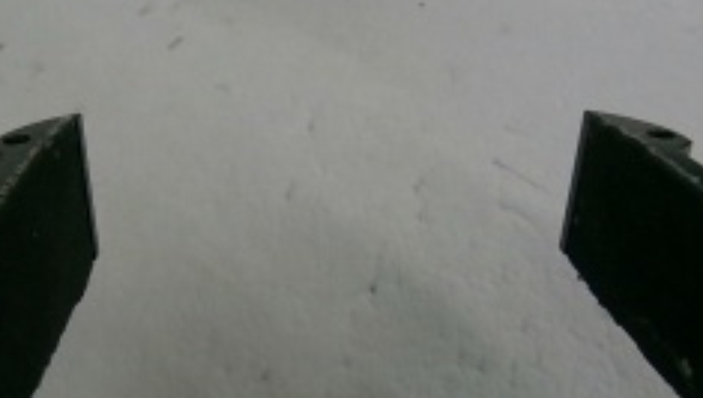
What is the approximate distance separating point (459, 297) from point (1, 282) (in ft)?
0.29

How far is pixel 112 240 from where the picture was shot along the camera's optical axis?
13.1cm

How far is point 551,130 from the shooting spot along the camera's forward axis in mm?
158

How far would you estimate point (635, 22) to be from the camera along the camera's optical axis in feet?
0.59

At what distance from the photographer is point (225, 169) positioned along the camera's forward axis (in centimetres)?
14.2

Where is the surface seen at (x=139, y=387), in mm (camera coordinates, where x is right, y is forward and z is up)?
(-39, 116, -35)

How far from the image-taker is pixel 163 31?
16.1 centimetres

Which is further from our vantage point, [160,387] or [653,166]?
[160,387]

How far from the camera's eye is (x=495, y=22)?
0.17 meters

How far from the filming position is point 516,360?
128mm

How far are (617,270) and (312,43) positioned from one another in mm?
96

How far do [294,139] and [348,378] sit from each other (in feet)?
0.18

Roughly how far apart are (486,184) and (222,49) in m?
0.07

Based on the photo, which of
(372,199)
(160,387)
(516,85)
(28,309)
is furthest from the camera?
(516,85)

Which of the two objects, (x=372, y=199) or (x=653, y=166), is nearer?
(x=653, y=166)

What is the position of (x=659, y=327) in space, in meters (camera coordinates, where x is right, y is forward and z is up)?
(0.040, 0.090, -0.017)

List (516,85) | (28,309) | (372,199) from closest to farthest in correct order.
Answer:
(28,309) < (372,199) < (516,85)

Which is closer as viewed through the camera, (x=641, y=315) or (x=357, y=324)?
(x=641, y=315)

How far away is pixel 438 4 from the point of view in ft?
0.58

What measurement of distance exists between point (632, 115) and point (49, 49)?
14.3cm

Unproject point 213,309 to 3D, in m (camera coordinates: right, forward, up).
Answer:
(-0.027, 0.126, -0.022)

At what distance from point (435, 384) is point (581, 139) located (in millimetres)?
51

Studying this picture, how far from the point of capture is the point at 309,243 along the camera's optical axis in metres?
0.14
